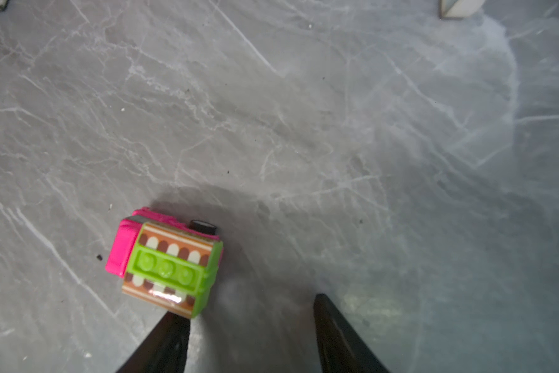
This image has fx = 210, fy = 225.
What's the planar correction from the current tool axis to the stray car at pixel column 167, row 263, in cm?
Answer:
2.9 centimetres to the left and 3.0 centimetres up, then it's aligned.
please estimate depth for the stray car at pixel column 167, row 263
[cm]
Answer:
Somewhere near 7.5 centimetres.
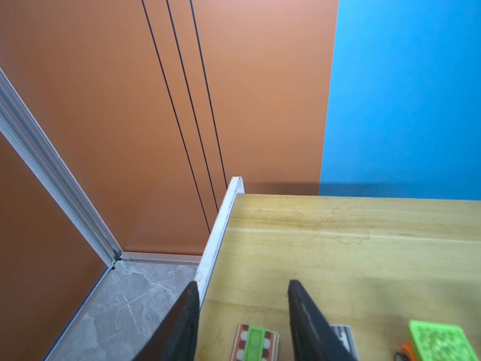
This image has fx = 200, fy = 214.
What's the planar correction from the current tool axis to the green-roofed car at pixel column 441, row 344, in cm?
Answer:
10.1 centimetres to the right and 3.0 centimetres down, then it's aligned.
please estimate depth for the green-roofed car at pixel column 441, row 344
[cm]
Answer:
Somewhere near 10.3 centimetres.
